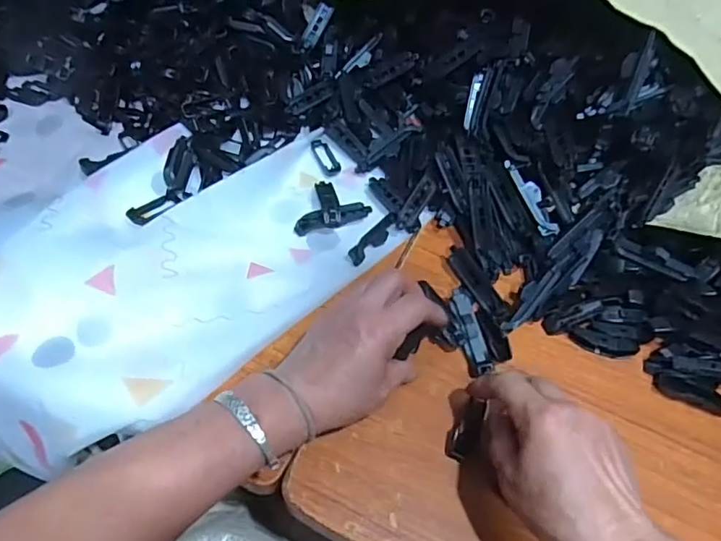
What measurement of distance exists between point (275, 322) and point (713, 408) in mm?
358

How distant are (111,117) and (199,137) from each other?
0.388 ft

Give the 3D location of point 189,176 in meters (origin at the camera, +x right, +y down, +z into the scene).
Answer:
(-0.177, -0.097, 0.539)

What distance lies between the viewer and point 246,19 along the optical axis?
0.63 m

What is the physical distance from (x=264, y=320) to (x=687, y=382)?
0.35 metres

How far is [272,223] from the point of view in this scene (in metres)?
0.52

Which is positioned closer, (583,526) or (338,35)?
(583,526)

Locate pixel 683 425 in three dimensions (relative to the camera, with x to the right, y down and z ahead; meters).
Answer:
(0.254, 0.122, 0.442)

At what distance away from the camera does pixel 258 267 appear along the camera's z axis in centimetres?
48.0

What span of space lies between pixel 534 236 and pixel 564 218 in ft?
0.12

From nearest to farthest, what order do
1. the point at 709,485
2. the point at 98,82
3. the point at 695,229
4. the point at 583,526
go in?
the point at 583,526 < the point at 709,485 < the point at 695,229 < the point at 98,82

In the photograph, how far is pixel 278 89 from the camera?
60.0cm

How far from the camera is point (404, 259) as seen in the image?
50.8 cm

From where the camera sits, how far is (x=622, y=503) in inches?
12.18

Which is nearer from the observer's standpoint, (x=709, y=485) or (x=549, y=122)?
(x=709, y=485)

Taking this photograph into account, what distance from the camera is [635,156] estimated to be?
19.55 inches

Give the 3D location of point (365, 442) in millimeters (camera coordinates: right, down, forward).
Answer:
(3, 131, 408)

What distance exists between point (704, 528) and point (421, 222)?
32.4cm

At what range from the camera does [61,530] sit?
0.25 metres

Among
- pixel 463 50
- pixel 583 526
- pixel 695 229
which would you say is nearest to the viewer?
pixel 583 526

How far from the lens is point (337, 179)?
563mm

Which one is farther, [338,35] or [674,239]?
[338,35]

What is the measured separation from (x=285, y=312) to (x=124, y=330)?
5.29 inches
